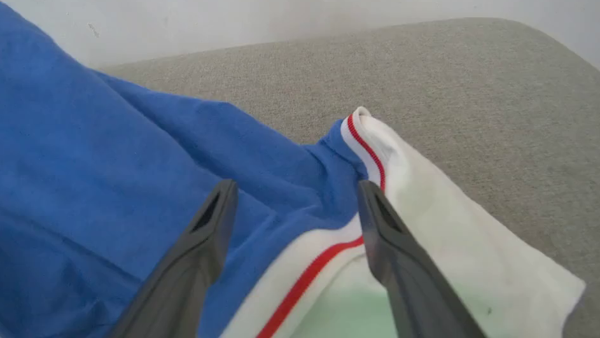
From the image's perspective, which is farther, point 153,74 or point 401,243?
point 153,74

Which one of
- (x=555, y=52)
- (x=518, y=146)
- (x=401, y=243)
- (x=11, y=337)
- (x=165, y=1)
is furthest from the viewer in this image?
(x=165, y=1)

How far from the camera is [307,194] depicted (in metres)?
0.171

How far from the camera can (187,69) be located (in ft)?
1.092

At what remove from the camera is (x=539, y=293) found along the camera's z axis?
0.128 meters

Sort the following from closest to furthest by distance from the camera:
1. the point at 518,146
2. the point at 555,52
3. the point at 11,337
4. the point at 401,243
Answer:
the point at 401,243, the point at 11,337, the point at 518,146, the point at 555,52

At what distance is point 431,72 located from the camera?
0.922ft

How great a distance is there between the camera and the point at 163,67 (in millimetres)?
344

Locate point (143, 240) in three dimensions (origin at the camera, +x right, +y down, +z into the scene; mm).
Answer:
(-69, 32, 137)

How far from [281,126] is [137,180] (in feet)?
0.408

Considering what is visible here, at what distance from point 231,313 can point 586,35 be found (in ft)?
2.216

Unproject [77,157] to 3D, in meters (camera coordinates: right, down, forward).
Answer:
(-0.098, -0.005, 0.138)

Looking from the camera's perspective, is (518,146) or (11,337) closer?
(11,337)

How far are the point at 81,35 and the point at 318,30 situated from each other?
0.343 m

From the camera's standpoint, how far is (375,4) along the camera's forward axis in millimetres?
445

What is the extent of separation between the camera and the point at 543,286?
131 mm

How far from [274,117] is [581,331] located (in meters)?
0.221

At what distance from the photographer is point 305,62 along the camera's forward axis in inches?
12.59

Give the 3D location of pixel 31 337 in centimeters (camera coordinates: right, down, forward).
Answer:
(-11.6, 7.3, 13.0)

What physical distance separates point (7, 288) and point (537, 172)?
28.6 centimetres

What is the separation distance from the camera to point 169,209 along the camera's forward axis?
5.59 inches

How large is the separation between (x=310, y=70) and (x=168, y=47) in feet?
0.909

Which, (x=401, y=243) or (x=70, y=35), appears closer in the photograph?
(x=401, y=243)
